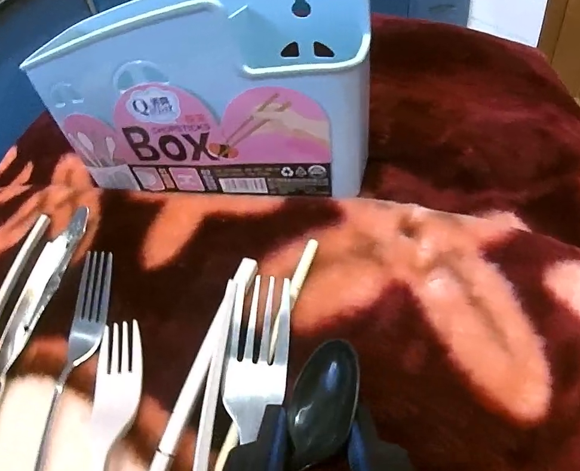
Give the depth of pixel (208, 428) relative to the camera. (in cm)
11.9 cm
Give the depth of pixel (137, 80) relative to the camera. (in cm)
15.3 cm
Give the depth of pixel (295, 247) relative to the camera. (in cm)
16.8 cm
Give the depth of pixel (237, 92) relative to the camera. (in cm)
15.2 cm
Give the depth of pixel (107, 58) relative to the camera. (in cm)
14.4 cm
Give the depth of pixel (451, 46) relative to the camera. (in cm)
30.7 cm
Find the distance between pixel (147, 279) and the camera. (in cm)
16.9 cm
